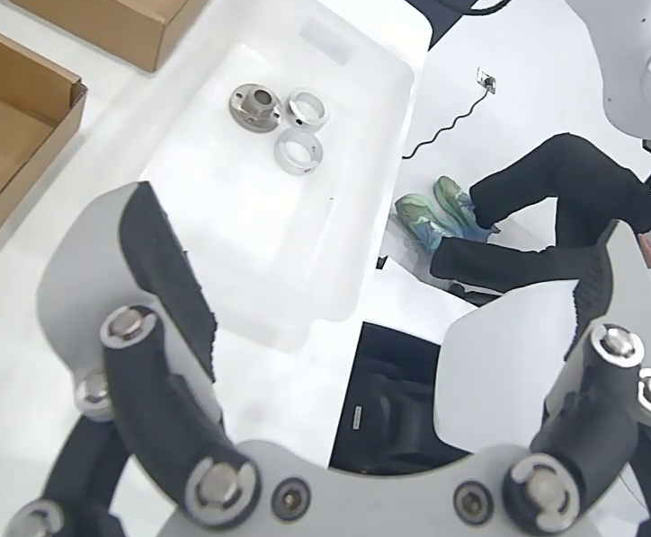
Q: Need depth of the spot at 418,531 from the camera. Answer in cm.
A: 6.0cm
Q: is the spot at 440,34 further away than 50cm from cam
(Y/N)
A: Y
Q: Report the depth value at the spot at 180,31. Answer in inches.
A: 15.9in
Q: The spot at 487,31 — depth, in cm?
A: 217.2cm
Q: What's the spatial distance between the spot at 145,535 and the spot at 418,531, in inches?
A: 12.6in
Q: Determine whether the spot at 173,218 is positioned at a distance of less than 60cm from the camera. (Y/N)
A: Y
